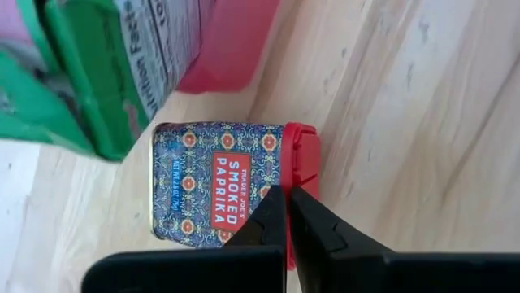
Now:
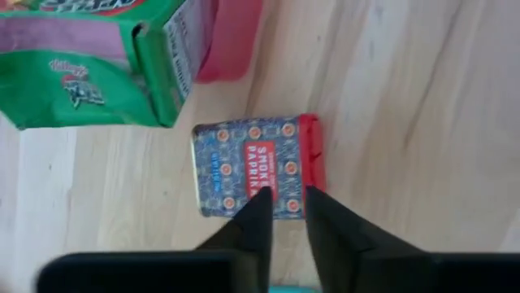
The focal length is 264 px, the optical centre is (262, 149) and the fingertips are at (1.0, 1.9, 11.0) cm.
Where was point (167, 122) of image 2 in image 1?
[113, 154]
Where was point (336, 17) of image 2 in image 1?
[369, 29]
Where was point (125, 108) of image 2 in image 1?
[47, 124]
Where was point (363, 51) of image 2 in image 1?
[399, 75]
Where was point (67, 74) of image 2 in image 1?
out of view
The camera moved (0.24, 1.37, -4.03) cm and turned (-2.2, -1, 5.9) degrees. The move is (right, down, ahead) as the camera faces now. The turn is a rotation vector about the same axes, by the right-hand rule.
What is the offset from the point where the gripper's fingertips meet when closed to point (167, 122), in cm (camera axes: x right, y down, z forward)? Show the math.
Same point in image 1: (113, 154)
Lens distortion: small
With the camera's turn undone = (113, 154) rotated by (2.2, 1, -5.9) degrees = (120, 159)
Shift in x = 120 − 167 = -47 px
Pixels from centre = 120 − 262 = -142 px
Depth = (focal length × move right − pixels from centre × move ahead) ÷ shift = (264 × 0.24 − (-142) × (-4.03)) ÷ (-47) = (63.36 − 572.26) ÷ (-47) = -508.9 ÷ (-47) = 10.8 cm
Right of the camera = (x − centre x) × depth ÷ focal length = (167 − 262) × 10.8 ÷ 264 = -3.9 cm
Down from the camera = (y − centre y) × depth ÷ focal length = (122 − 149) × 10.8 ÷ 264 = -1.1 cm
From the fingertips = (right, down, depth) − fingertips = (-3.9, -1.1, 10.8) − (1.0, 1.9, 11.0) = (-4.9, -3.0, -0.2) cm
Between the fingers? no
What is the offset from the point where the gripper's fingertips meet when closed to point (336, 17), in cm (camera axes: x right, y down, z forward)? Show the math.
Same point in image 1: (369, 29)
Lens distortion: small
With the camera's turn undone = (369, 29) rotated by (2.2, 1, -5.9) degrees = (363, 5)
Shift in x = 363 − 336 = 27 px
Pixels from centre = 363 − 262 = 101 px
Depth = (focal length × move right − pixels from centre × move ahead) ÷ shift = (264 × 0.24 − 101 × (-4.03)) ÷ 27 = (63.36 − (-407.03)) ÷ 27 = 470.39 ÷ 27 = 17.4 cm
Right of the camera ≈ 5.0 cm
Down from the camera ≈ -8.8 cm
From the fingertips = (right, down, depth) − fingertips = (5.0, -8.8, 17.4) − (1.0, 1.9, 11.0) = (4.0, -10.7, 6.4) cm
Between the fingers? no
